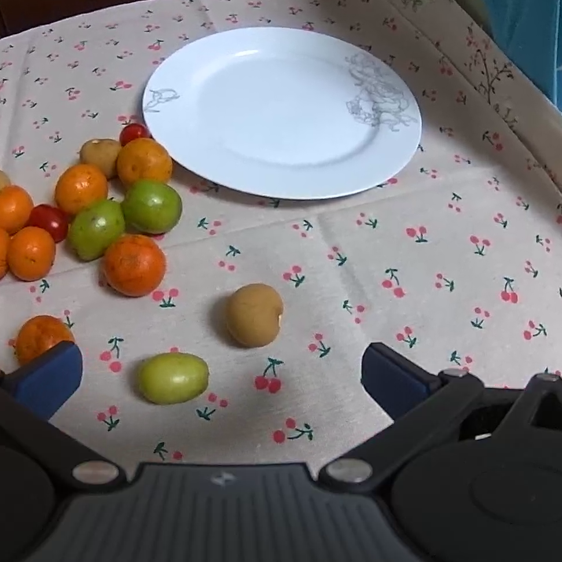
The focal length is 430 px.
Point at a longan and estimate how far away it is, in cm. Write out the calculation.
Pixel: (253, 315)
Opposite edges: (253, 283), (253, 348)
Apparent span = 348 - 283 = 65 px
Physical span ≈ 3.0 cm
Distance = focal length * physical span / apparent span = 430 * 3.0 / 65 = 19.8 cm
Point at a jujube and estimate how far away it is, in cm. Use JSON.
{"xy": [173, 377], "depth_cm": 18.0}
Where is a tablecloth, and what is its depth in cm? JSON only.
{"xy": [459, 261], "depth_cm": 22.9}
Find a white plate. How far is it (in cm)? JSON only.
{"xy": [378, 168], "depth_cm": 25.9}
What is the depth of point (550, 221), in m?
0.237
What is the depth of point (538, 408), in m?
0.066
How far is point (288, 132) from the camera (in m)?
0.291
